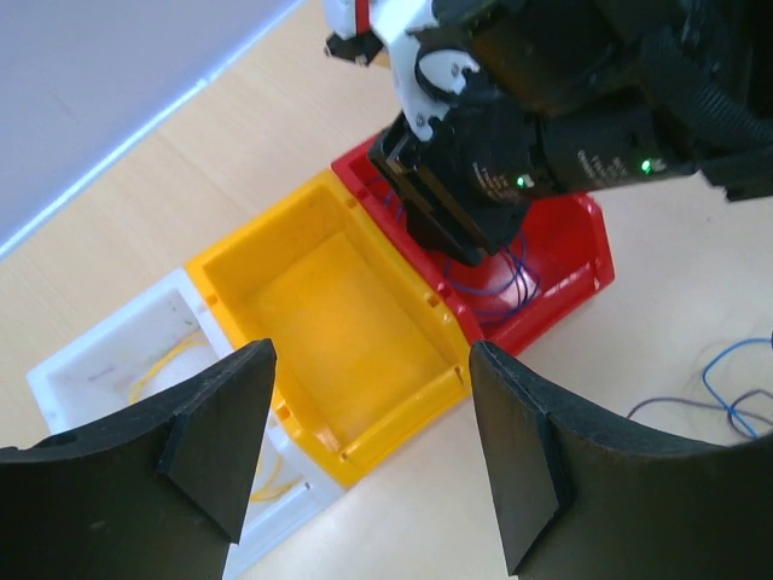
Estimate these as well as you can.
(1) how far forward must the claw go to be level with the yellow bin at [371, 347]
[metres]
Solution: 0.120 metres along the approach axis.
